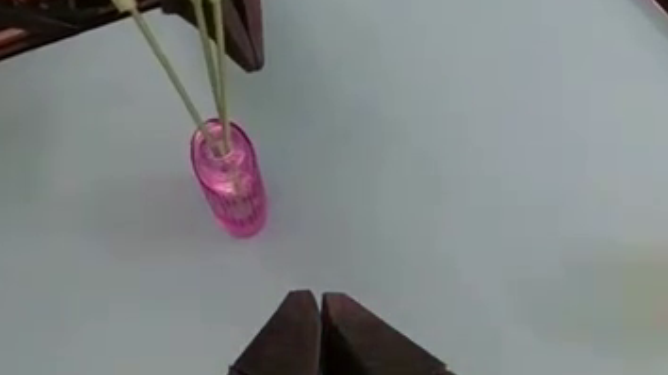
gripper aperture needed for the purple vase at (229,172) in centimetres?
3.9 cm
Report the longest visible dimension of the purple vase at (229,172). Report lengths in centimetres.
9.1 cm
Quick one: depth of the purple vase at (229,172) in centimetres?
41.8 cm
